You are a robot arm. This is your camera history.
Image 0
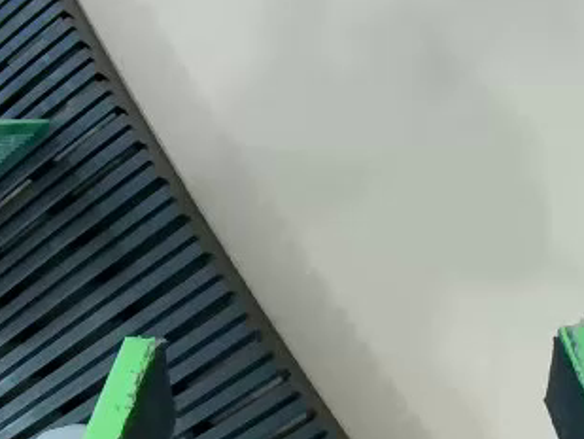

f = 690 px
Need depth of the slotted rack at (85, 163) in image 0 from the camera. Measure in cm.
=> 24.8
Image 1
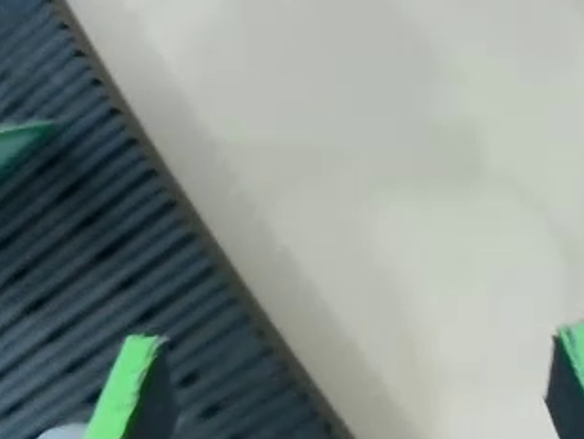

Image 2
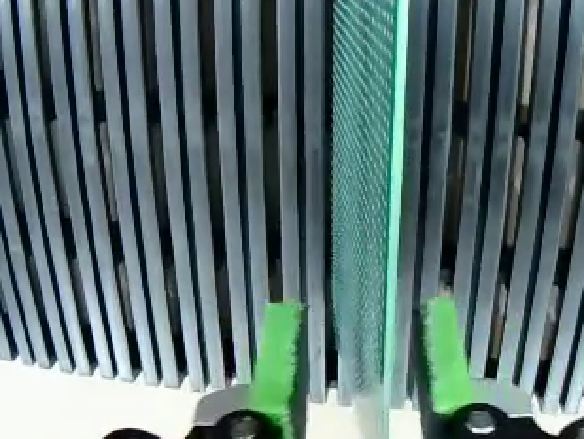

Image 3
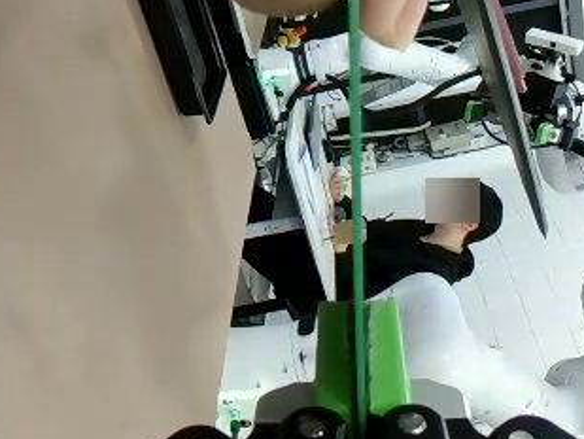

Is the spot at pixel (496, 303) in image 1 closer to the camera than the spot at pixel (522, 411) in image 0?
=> No.
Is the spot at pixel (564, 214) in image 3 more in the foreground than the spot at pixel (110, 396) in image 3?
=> No.
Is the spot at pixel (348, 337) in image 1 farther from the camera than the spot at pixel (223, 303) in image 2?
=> Yes.
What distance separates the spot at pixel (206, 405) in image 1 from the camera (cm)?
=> 28.6
